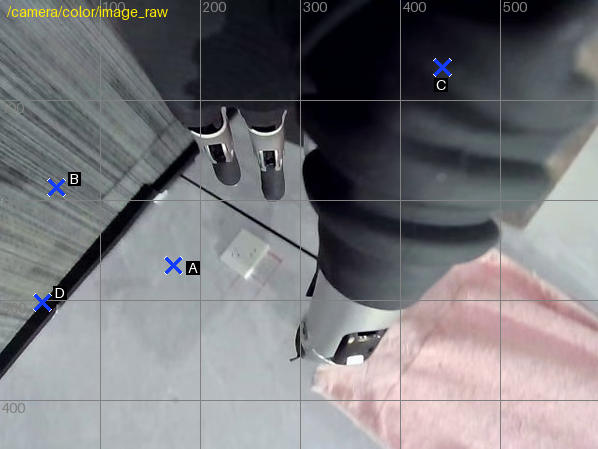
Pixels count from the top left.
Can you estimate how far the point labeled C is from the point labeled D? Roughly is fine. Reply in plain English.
Somewhere around 923 mm.
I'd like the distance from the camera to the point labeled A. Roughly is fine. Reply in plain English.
Somewhere near 630 mm.
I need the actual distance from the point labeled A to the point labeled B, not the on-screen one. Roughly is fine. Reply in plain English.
Roughly 291 mm.
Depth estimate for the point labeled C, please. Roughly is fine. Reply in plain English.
It's roughly 70 mm from the lens.
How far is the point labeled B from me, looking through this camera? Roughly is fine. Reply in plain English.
It's roughly 604 mm from the lens.
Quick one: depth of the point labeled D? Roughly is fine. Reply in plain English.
I'd say 678 mm.
